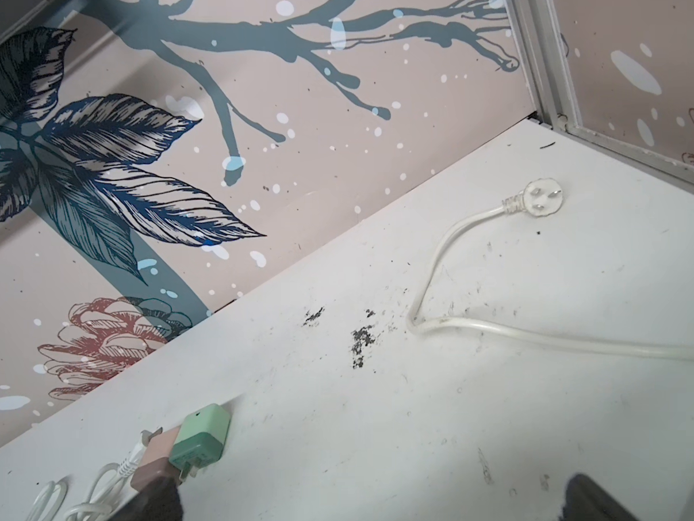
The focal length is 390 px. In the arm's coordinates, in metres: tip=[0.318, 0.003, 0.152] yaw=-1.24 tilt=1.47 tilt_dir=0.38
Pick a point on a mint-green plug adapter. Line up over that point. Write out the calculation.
Mint-green plug adapter: at (198, 444)
Where the gripper would land: below the picture
Offset right in the picture ≈ -0.232 m
Offset up in the picture ≈ 0.156 m
Picture right, in the arm's axes = (cos(yaw), sin(yaw)) = (cos(-1.24), sin(-1.24)) = (0.325, -0.946)
Picture up, in the arm's axes = (-sin(yaw), cos(yaw)) = (0.946, 0.325)
Move = offset right × picture right + offset up × picture up = -0.232 × (0.325, -0.946) + 0.156 × (0.946, 0.325) = (0.072, 0.270) m
Goal = tip + move = (0.318, 0.003) + (0.072, 0.270) = (0.390, 0.273) m
Length of the move = √(0.072² + 0.270²) = 0.279 m
Already lined up (within 0.02 m)? 0.279 ≥ 0.02, so no
